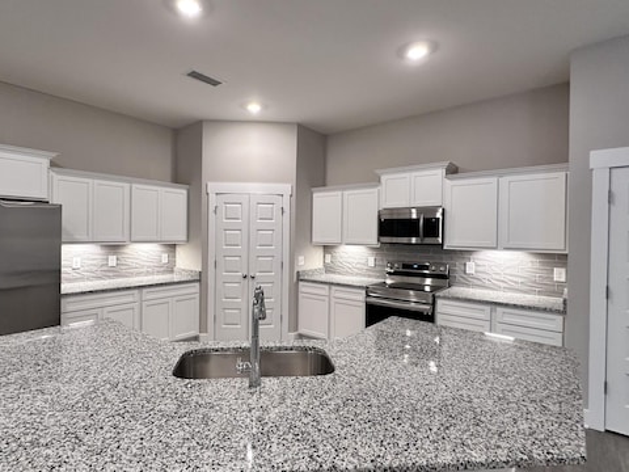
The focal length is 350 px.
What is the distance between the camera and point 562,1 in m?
2.39

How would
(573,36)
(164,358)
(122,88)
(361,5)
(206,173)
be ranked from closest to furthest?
(164,358)
(361,5)
(573,36)
(122,88)
(206,173)

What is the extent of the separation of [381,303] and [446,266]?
91cm

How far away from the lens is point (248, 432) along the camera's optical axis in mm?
1009

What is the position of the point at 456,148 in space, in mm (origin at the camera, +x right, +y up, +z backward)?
(1653, 1032, -4326)

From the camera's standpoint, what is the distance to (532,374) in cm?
156

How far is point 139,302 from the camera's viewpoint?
12.8ft

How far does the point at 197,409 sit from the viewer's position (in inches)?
43.7

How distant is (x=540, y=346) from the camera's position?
195cm

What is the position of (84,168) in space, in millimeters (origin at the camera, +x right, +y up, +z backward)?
(-2767, 812, -3972)

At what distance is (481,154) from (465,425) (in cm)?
370

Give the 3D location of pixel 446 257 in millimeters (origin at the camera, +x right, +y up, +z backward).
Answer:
(1527, -253, -4307)

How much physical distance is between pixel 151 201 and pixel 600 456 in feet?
15.7

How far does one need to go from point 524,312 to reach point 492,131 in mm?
2008

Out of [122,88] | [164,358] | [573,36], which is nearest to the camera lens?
[164,358]

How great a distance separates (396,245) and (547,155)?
1817 millimetres

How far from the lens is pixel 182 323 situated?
432 cm

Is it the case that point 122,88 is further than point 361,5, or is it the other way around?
point 122,88

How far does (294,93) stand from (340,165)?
1.69m

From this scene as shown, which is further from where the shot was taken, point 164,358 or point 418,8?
point 418,8

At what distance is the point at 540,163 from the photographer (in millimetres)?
3812

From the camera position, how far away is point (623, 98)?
289 centimetres
